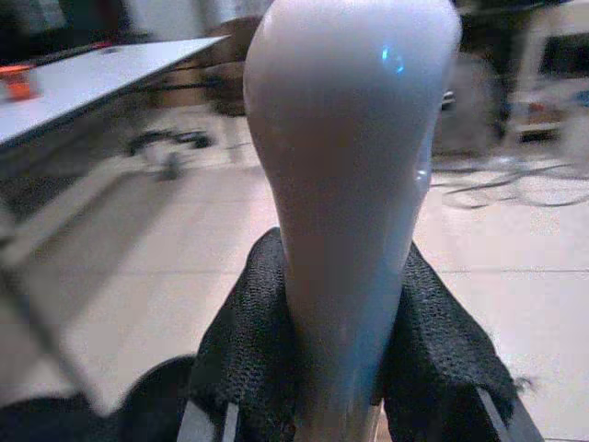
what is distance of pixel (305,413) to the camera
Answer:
7.3 centimetres.
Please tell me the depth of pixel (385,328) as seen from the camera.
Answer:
6.2 centimetres.
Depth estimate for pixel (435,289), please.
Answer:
6.9 centimetres.
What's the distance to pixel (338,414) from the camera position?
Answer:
7.1 centimetres.
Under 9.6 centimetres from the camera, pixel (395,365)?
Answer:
Yes.
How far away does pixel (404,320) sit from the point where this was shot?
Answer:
6.5 centimetres.
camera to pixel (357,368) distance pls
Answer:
6.3 centimetres.
